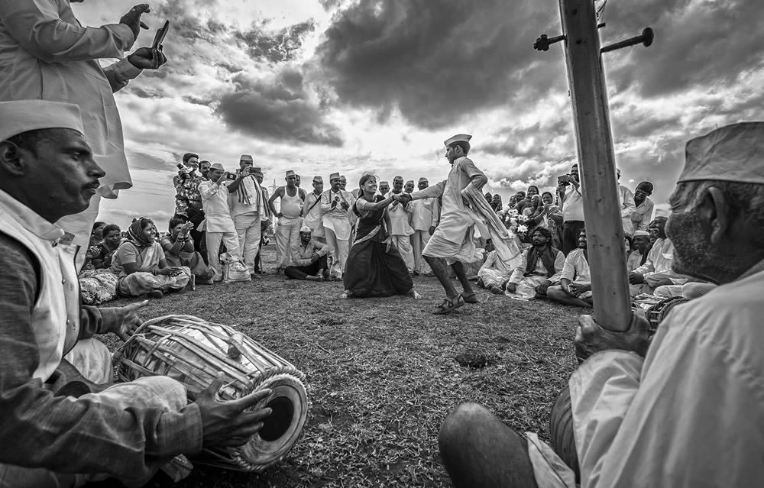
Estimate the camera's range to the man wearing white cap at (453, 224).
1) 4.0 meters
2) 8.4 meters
1

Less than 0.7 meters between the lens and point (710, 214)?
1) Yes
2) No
2

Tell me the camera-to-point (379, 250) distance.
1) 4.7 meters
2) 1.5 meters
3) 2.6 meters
1

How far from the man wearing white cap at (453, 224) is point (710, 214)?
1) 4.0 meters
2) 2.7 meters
2

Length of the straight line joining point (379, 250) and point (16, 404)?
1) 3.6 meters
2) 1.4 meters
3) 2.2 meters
1

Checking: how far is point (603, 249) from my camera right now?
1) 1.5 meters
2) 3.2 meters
1

